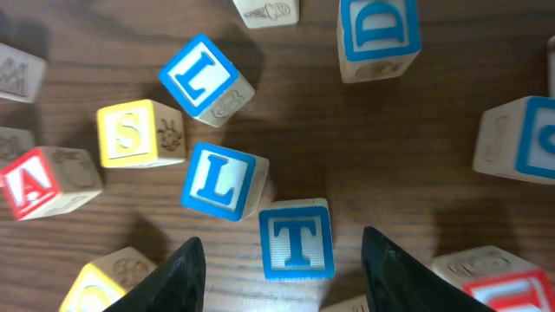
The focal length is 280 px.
Operator: If the photo were cut vertically halfway between the red-faced block seen at [50, 178] and the yellow-framed cube seen at [141, 133], would the red-faced block seen at [50, 178] be on the left or right piece?
Robot: Left
Operator: If something were placed exactly halfway between the yellow-framed cube seen at [141, 133] and the red-faced block seen at [50, 178], would it appear to the right of the yellow-framed cube seen at [141, 133]?
Robot: No
